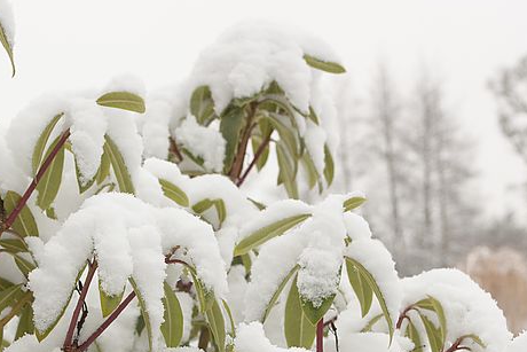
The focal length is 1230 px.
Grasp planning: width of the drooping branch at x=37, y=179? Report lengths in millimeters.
7 millimeters.
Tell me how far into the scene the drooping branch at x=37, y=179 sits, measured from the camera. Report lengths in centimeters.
116.8 centimeters.
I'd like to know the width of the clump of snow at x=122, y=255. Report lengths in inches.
6.3 inches.
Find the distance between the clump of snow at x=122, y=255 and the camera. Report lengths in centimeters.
102.0 centimeters.
